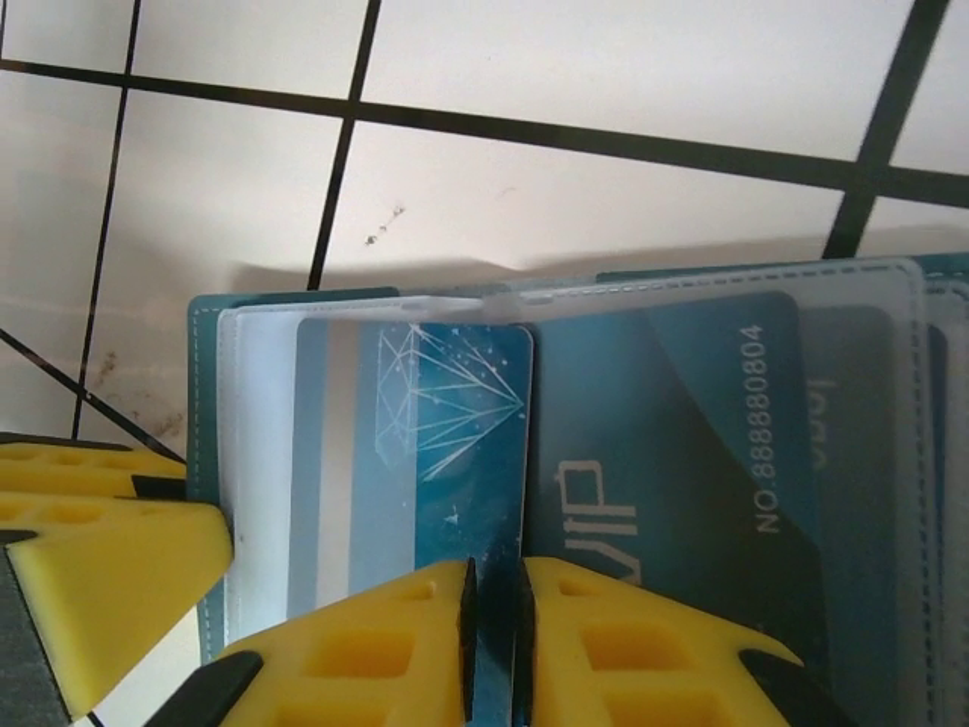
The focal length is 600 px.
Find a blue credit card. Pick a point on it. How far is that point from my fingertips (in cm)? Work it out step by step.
Where the fingertips would meet: at (497, 590), depth: about 9.3 cm
Blue credit card: at (671, 477), depth: about 8.1 cm
Ahead = object depth - fingertip depth = 8.1 - 9.3 = -1.2 cm
Right of the fingertips: about 2.4 cm
Down from the fingertips: about -2.0 cm
Total distance = sqrt(ahead^2 + right^2 + down^2) = sqrt((-1.2)^2 + 2.4^2 + (-2.0)^2) = 3.3 cm
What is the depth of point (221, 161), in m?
0.155
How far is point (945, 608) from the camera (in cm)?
6.8
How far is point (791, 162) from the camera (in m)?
0.084
